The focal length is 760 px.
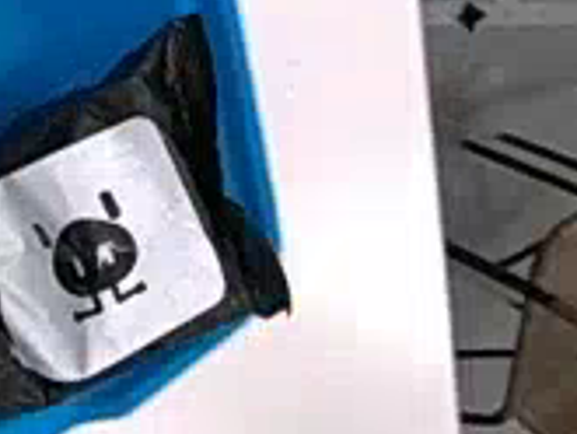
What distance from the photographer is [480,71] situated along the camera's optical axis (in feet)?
6.27

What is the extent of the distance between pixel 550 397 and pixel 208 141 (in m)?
1.47

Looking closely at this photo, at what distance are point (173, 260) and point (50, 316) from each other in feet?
0.11

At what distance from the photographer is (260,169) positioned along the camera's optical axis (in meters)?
0.24

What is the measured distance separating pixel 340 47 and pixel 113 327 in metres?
0.22

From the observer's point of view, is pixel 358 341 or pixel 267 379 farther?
pixel 358 341

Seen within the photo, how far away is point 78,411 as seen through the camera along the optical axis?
20.8 cm

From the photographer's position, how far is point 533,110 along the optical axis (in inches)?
84.14

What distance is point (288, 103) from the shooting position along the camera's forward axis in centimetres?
35.2

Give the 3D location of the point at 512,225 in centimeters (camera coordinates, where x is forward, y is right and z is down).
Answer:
(218.4, 61.2, 2.8)

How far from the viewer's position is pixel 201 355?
0.23 meters

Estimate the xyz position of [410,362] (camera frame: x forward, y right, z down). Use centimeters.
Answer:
(47.4, 7.4, 9.0)

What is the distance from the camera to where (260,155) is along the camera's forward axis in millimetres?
234

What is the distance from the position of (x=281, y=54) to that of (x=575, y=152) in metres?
2.19

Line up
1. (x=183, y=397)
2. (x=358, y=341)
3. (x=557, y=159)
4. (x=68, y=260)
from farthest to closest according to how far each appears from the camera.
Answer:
(x=557, y=159), (x=358, y=341), (x=183, y=397), (x=68, y=260)

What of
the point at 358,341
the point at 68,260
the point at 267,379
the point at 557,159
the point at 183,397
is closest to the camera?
the point at 68,260

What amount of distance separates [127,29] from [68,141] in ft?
0.19

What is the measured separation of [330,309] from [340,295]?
0.01 meters

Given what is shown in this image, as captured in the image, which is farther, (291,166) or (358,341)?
(358,341)

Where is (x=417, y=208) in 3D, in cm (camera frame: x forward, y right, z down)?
(44.6, 7.2, -0.4)

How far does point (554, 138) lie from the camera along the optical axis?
2.24 m

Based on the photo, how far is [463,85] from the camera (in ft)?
6.13

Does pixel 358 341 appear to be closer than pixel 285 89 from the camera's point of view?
No
